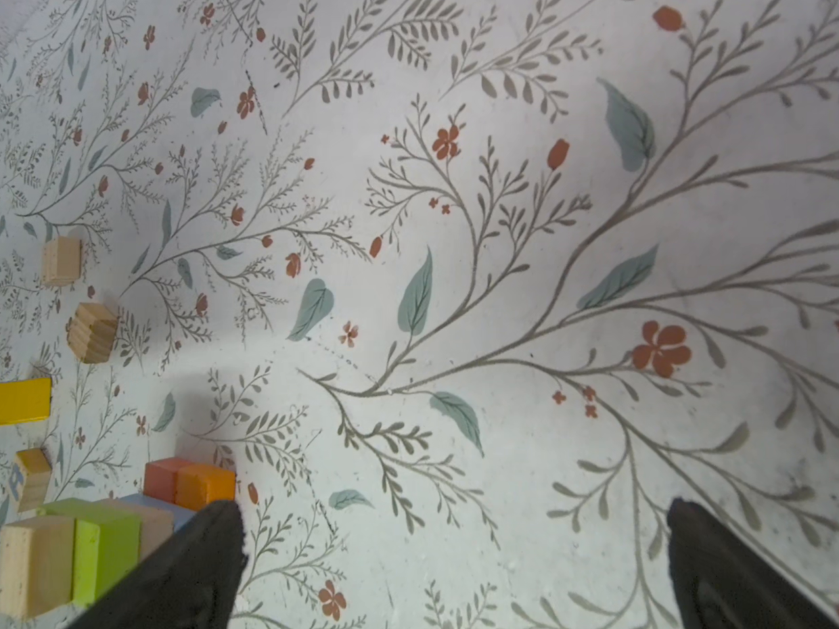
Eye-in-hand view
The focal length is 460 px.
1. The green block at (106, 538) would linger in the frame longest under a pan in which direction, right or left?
left
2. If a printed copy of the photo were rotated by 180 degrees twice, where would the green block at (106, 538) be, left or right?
left
